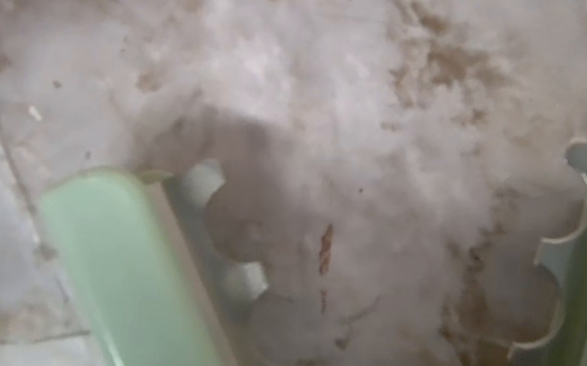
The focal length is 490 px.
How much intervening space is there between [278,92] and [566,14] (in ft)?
0.205

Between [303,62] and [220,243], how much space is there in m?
0.038

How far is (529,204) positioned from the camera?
0.094m

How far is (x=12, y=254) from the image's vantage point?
11.3cm

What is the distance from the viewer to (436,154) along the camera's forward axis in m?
0.098

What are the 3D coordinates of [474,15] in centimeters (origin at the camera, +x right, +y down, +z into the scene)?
(3.8, -3.3, 9.6)

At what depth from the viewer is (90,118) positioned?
0.110m

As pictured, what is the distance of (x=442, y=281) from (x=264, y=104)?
50mm

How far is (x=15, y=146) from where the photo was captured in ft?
0.371

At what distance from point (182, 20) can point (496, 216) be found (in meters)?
0.074

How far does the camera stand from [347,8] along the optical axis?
0.331 feet

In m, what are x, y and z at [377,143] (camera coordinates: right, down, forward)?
(0.018, -0.008, 0.100)

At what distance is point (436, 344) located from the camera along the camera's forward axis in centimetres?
9.8

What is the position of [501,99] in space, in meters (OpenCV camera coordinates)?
(0.043, -0.016, 0.095)

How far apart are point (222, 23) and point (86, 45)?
27 millimetres

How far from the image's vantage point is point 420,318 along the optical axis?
0.323 ft

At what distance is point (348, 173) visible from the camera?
10.1 centimetres
